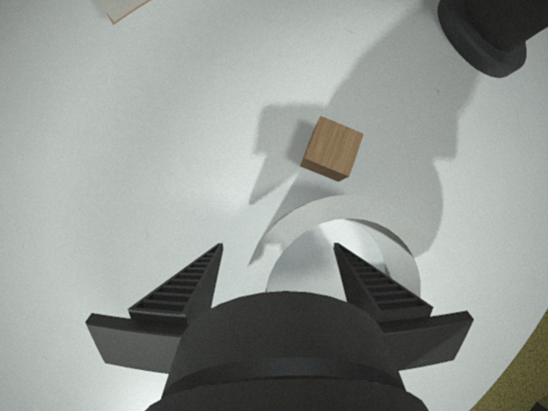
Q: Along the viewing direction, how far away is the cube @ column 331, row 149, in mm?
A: 151
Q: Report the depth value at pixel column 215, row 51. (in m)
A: 0.179
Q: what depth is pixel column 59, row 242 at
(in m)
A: 0.173
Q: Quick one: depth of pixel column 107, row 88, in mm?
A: 177
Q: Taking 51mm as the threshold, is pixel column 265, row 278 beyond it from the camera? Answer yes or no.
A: yes
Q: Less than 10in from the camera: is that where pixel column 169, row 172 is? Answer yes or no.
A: yes
